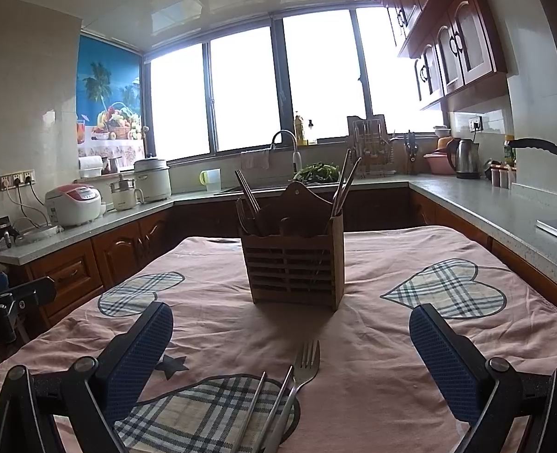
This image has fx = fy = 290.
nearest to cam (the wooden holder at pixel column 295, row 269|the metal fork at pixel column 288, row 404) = The metal fork.
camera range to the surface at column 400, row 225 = 1.45 metres.
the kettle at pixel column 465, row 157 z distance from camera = 1.29 metres.
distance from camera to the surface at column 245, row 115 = 2.27 metres.
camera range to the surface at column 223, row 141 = 2.37 metres.
